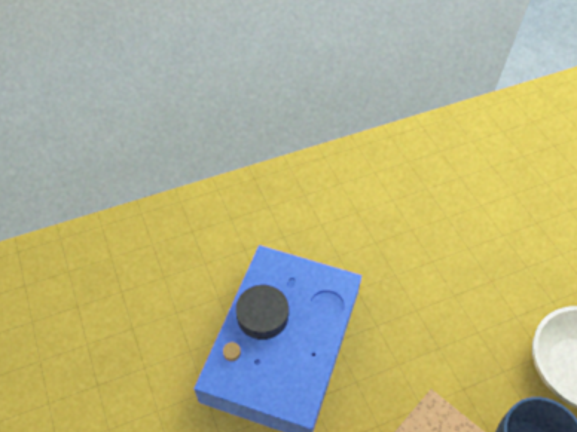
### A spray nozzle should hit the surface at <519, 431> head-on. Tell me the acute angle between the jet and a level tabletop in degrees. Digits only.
90

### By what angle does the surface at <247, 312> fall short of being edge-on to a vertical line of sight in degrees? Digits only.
89

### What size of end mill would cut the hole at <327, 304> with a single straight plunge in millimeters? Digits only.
34

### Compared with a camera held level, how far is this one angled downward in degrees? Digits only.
53

